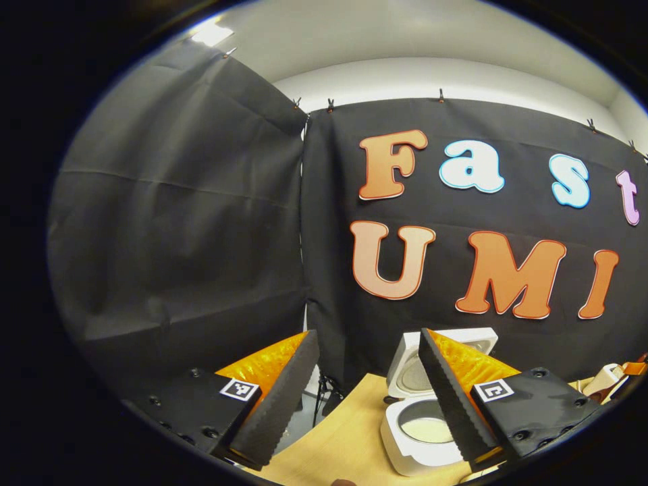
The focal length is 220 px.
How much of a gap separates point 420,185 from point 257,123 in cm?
69.2

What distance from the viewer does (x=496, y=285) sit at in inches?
19.72

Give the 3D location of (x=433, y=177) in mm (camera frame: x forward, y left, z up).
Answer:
(651, -371, 267)

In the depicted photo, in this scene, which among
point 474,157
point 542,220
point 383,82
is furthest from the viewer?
point 383,82

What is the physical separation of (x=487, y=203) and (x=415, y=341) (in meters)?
0.539

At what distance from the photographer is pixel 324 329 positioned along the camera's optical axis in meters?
0.926

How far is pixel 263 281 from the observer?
75.1 cm

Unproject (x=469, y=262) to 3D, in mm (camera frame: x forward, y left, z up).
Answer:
(565, -454, -70)

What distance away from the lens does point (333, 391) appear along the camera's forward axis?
1.023 metres

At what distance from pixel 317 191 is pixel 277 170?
8.46 inches

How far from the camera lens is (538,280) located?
41.0cm

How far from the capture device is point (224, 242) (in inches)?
24.46

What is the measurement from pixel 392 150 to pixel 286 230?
56.5 cm

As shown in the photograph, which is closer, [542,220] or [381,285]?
[542,220]

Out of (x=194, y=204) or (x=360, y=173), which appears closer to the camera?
(x=194, y=204)

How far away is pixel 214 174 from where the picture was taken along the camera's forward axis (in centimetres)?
58.7

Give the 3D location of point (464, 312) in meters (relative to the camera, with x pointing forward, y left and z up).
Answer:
(0.561, -0.450, -0.266)

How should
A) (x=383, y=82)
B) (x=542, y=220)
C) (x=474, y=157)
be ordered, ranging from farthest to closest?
(x=383, y=82), (x=474, y=157), (x=542, y=220)

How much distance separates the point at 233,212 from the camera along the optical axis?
660mm

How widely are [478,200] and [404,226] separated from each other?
0.921ft

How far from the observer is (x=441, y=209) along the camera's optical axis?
63.2 centimetres

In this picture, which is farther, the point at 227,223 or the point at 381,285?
the point at 381,285

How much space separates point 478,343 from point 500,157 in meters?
0.669
